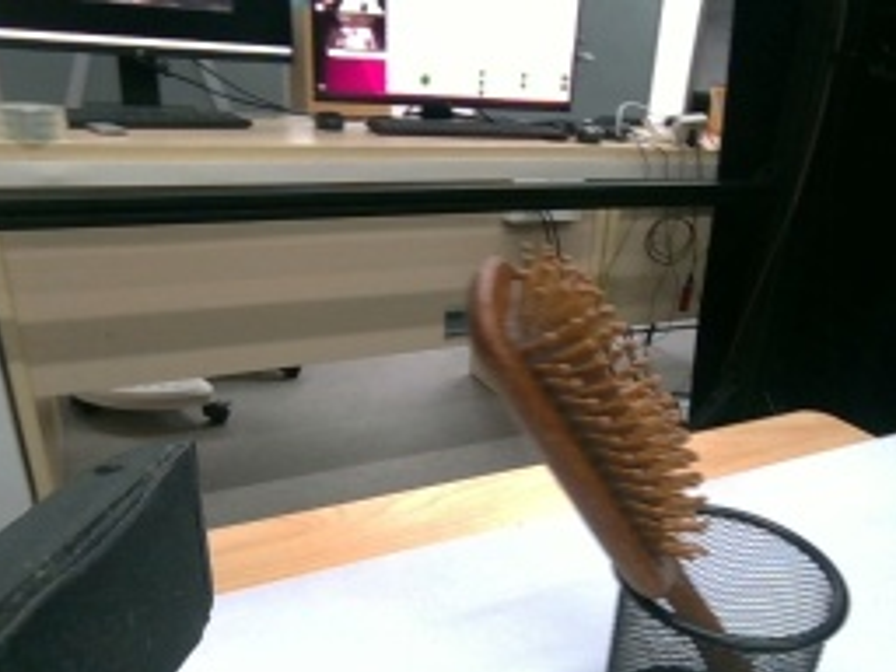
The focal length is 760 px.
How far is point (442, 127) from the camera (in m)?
1.56
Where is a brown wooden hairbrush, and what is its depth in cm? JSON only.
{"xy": [561, 362], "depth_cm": 23.2}
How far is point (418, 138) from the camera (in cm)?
149.6
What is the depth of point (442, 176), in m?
1.43
